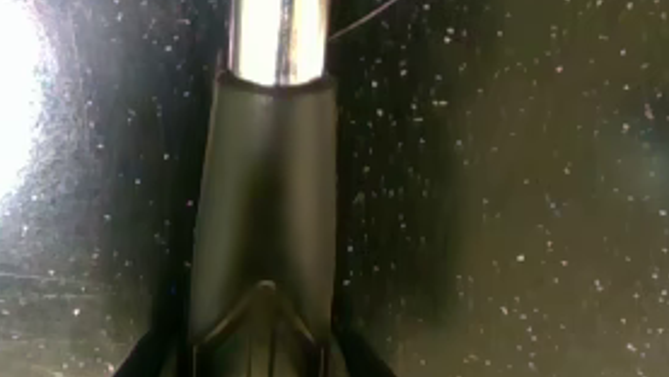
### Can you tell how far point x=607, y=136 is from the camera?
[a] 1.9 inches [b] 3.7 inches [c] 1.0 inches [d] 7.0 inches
[b] 3.7 inches

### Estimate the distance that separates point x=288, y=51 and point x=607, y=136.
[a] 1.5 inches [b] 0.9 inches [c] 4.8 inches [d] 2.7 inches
[a] 1.5 inches

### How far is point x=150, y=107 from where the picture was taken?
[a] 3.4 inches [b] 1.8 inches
[a] 3.4 inches

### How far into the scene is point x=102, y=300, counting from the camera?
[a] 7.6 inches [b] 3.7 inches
[b] 3.7 inches

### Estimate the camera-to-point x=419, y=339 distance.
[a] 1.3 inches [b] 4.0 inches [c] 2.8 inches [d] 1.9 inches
[b] 4.0 inches

